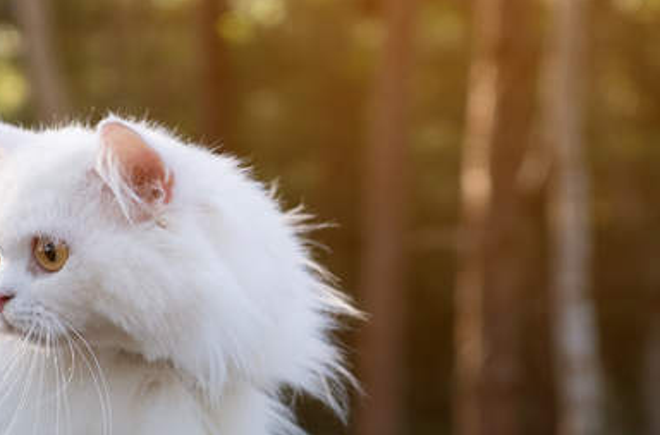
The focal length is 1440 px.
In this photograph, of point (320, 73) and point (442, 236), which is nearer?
point (442, 236)

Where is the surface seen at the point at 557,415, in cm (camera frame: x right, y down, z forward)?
(238, 207, 1501)

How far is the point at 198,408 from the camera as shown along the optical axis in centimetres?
300

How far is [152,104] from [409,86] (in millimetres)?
11302

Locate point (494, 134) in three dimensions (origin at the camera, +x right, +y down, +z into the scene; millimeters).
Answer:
(1213, -609, 10660)

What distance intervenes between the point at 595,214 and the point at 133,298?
19.4 meters

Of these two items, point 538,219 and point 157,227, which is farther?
point 538,219

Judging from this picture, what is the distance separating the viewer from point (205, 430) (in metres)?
3.04

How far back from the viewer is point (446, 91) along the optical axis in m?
22.7

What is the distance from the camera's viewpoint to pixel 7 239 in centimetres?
281

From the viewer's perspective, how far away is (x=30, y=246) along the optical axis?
9.20 ft

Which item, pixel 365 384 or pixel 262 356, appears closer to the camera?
pixel 262 356

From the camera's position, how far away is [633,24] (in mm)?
22492

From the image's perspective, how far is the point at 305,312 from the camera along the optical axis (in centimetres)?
317

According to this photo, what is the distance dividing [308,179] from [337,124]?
4.21ft

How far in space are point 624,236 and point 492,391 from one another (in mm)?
11921

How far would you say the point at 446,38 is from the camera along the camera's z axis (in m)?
22.7

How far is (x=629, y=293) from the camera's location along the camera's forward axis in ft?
72.4

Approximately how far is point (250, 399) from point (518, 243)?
777cm

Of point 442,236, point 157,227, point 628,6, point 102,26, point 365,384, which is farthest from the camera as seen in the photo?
point 102,26

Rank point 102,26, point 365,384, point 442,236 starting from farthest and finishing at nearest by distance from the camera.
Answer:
point 102,26
point 442,236
point 365,384

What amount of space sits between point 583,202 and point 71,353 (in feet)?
29.4

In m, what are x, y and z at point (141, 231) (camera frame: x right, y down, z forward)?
(-0.36, 0.03, 2.80)
